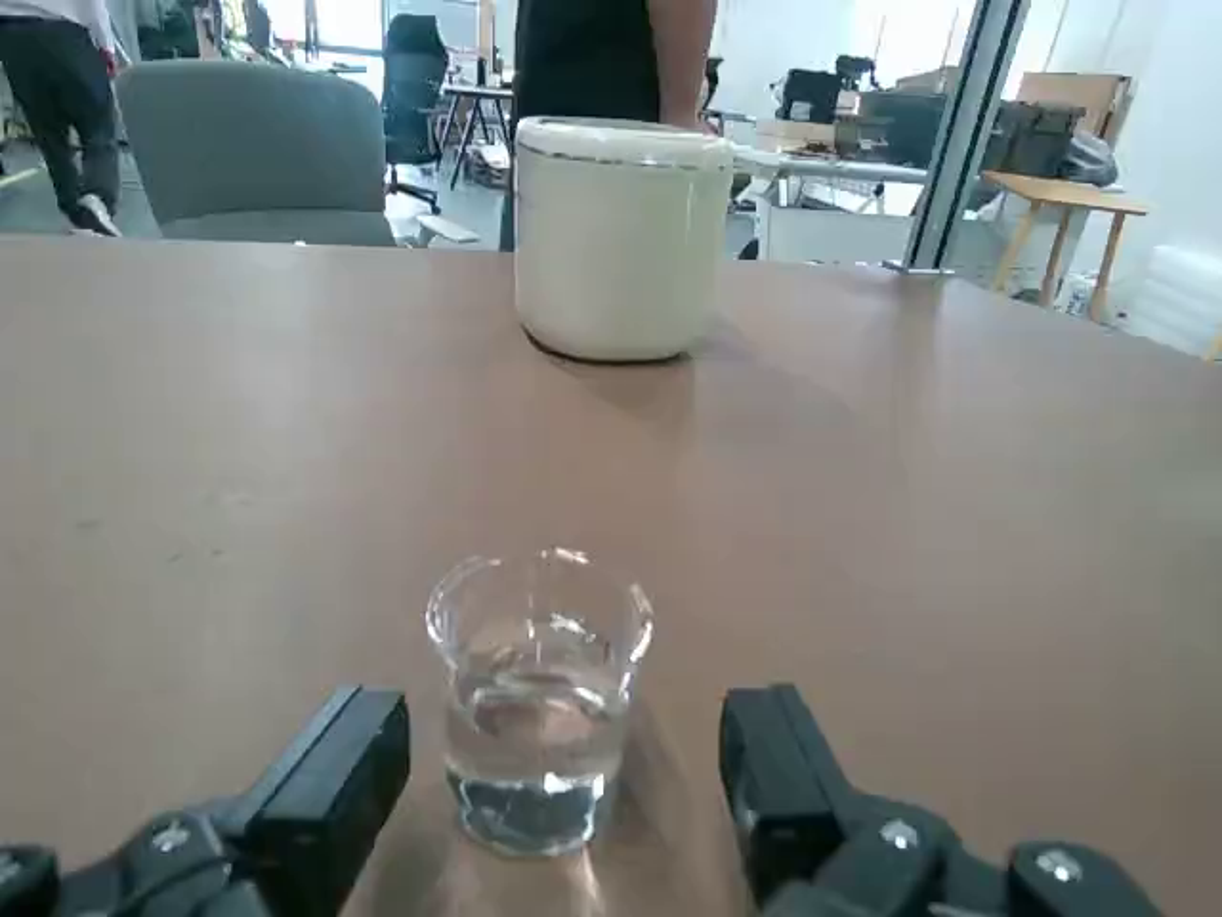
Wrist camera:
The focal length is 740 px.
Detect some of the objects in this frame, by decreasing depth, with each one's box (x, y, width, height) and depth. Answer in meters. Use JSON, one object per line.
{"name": "black office chair", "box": [382, 13, 67, 201], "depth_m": 4.974}
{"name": "cardboard box", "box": [1018, 73, 114, 76], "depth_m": 3.701}
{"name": "cardboard box", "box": [895, 65, 64, 29], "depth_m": 2.768}
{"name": "cardboard box", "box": [836, 90, 25, 28], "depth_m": 2.675}
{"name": "cardboard box", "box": [754, 118, 82, 35], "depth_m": 2.519}
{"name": "black office chair", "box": [777, 69, 65, 55], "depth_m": 2.496}
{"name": "wooden stool", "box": [983, 172, 166, 151], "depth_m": 2.356}
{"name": "gray chair", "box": [116, 59, 279, 187], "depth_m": 1.298}

